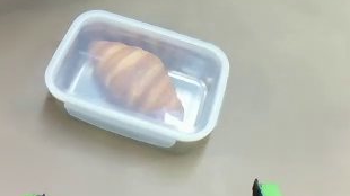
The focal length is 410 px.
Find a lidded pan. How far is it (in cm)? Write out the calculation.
Pixel: (63, 82)
Edges: (54, 53), (220, 107)
Span in pixels = √((220 - 54)² + (107 - 53)²) = 175 px
True span ≈ 19.6 cm
Depth = focal length × true span / span in pixels = 410 × 19.6 / 175 = 45.9 cm
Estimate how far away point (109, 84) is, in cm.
48.3
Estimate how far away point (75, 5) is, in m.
0.575
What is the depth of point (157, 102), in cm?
47.0
